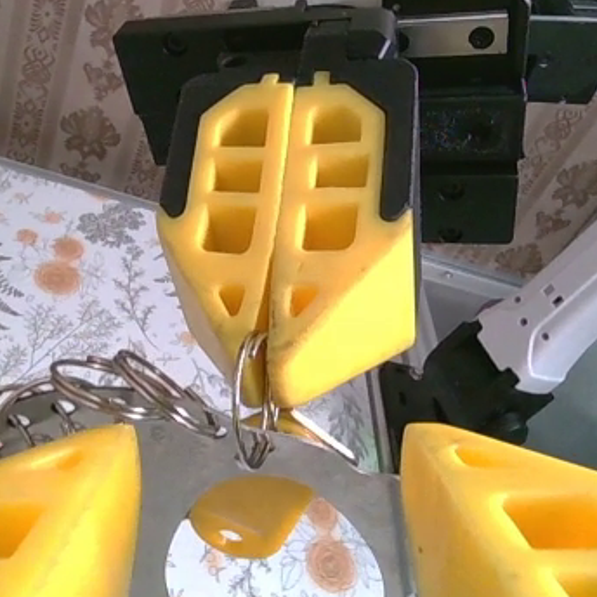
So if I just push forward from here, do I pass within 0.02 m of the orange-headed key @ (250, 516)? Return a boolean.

false

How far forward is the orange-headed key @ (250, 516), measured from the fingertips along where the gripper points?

0.025 m

